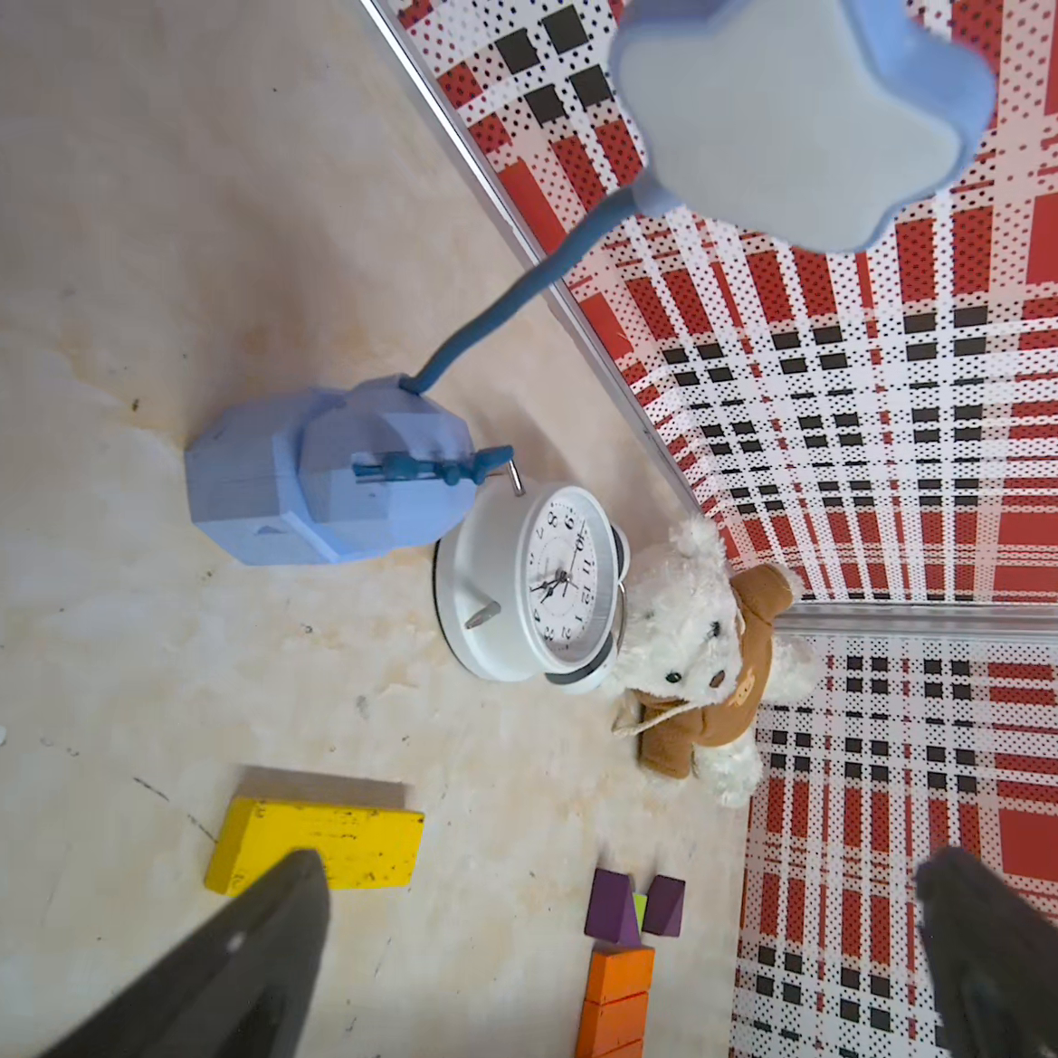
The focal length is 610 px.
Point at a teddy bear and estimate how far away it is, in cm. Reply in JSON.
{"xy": [706, 662], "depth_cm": 44.2}
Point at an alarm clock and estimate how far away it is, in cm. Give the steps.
Pixel: (531, 563)
Endpoints: (514, 681), (543, 485)
Size in pixels = sqrt((543 - 514)^2 + (681 - 485)^2) = 198 px
Physical size ≈ 10.2 cm
Depth = focal length * physical size / size in pixels = 610 * 10.2 / 198 = 31.4 cm
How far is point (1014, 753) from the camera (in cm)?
75.9
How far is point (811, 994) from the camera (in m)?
0.742
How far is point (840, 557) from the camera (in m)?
0.795
